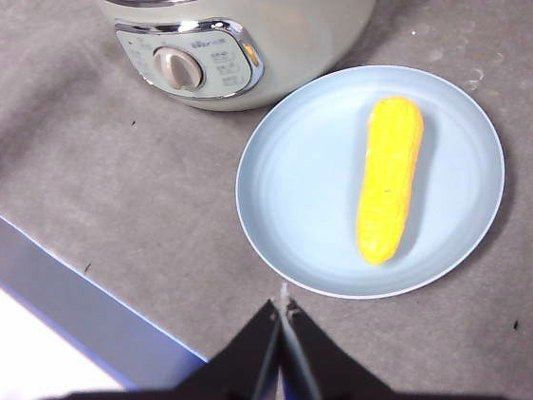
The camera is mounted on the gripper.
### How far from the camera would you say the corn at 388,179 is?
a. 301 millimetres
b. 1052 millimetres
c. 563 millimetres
a.

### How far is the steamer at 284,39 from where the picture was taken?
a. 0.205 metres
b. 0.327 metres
b.

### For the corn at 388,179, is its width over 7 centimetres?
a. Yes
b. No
b.

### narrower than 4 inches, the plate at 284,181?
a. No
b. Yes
a.

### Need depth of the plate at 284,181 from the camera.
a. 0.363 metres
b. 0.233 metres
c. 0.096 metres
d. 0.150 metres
a.

